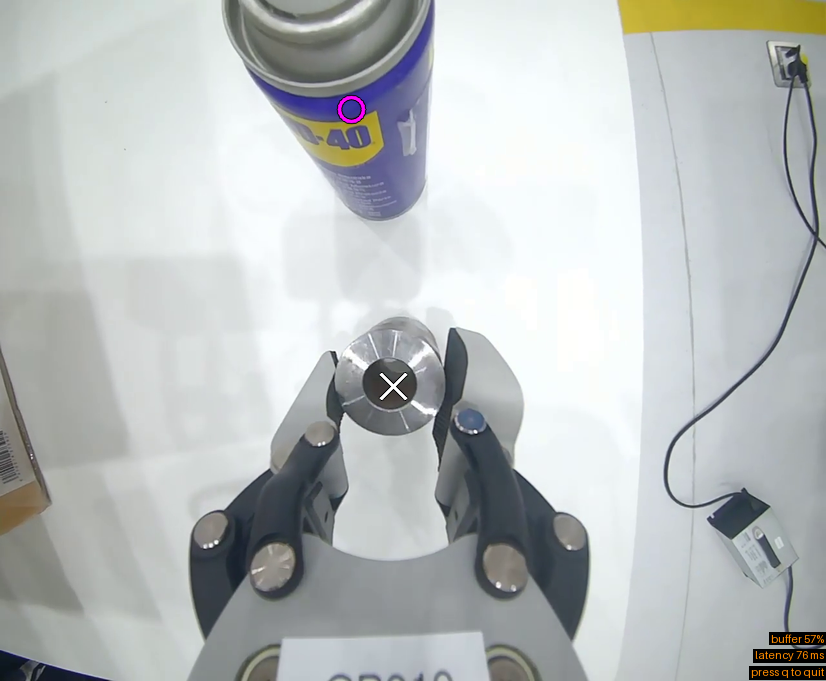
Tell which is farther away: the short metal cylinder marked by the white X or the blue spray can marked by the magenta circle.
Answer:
The short metal cylinder is farther.
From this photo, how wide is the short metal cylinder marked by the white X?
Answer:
Best guess: 0.035 m.
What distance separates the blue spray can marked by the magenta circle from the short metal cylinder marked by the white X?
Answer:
Roughly 0.076 m in a straight line.
